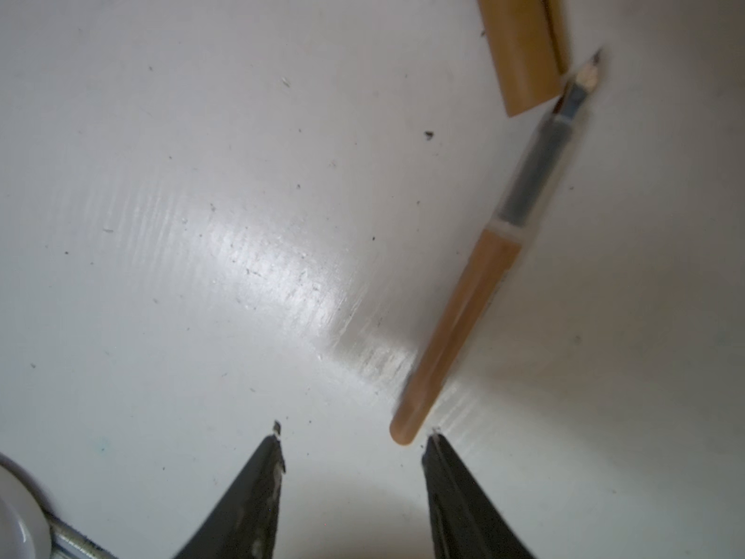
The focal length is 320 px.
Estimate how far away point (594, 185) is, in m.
0.090
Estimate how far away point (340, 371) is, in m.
0.124
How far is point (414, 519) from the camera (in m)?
0.139
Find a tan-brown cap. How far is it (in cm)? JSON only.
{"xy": [521, 59], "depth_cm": 7.7}
